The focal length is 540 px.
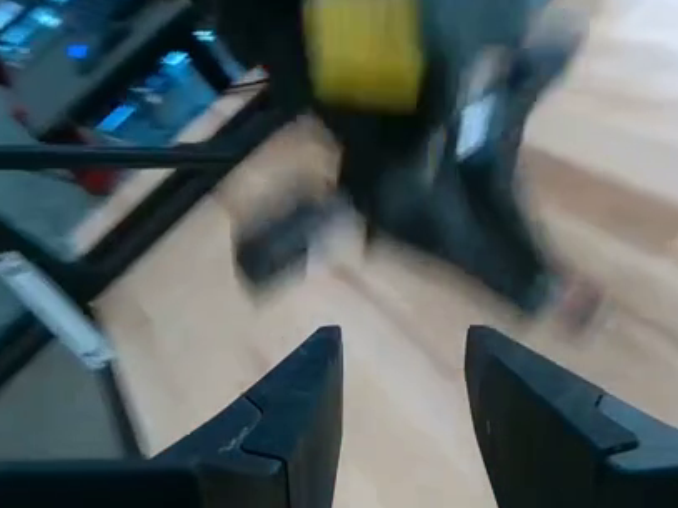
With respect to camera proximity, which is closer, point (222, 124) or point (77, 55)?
point (222, 124)

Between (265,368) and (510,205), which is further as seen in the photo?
(265,368)

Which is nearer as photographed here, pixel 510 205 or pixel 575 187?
pixel 510 205

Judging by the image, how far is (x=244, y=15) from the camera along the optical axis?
19.9 centimetres

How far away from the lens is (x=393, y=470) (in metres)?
0.336

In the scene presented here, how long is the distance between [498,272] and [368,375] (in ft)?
0.600

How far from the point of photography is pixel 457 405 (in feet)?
1.114

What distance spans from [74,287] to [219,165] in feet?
0.697

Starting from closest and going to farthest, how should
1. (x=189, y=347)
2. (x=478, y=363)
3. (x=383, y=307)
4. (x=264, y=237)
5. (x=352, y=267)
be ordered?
(x=478, y=363) → (x=264, y=237) → (x=383, y=307) → (x=352, y=267) → (x=189, y=347)

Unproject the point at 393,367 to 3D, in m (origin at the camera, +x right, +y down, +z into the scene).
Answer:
(0.039, 0.080, 0.380)

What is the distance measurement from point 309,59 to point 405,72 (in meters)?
0.048

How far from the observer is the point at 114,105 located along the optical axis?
40.27 inches

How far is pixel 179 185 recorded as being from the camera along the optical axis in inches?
25.98

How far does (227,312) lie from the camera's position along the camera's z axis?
508 millimetres

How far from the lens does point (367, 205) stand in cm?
21.5

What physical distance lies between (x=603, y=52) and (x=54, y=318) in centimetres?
58.2

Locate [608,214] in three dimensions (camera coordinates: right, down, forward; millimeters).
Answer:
(186, -28, 365)

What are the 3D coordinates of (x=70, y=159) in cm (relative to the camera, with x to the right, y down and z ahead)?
(-27.2, -9.6, 55.7)

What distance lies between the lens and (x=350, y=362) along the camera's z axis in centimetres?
40.2

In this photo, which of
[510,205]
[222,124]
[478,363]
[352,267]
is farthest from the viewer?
[222,124]

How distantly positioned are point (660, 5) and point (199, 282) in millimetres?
498

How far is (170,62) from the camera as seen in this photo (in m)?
1.014

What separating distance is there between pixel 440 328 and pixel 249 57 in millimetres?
228
